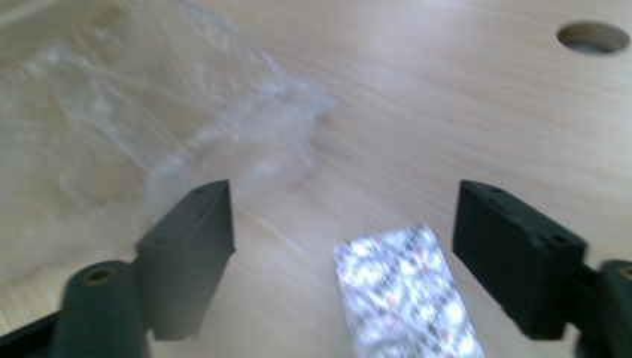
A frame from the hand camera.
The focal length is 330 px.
Say whether the spot at (543, 42) sits closer to the lens than the spot at (592, 111) does. (yes/no) -> No.
How far is the point at (406, 294) from the spot at (607, 228)? Report lengths in mm. Number only. -> 121
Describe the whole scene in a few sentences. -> Two dark gripper fingers reach in from the left and right over a light wood-look surface. Between them, near the bottom, lies a rectangular object with a speckled silvery-white surface and a few reddish spots. Crinkled clear plastic is at the upper left, and a round hole is visible in the surface at the upper right.
Looking at this photo, what's the depth of the point at (406, 294)? Report lengths in mm. Number only. -> 164
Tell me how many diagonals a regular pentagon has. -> A regular pentagon has five diagonals.
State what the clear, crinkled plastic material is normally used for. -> Wrapping or holding things
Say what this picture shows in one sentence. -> A dark two-fingered gripper is positioned above a speckled, silvery rectangular object on a light wood-look surface, with crumpled clear plastic nearby.
Say the depth of the spot at (607, 228). Report lengths in mm. Number only. -> 179
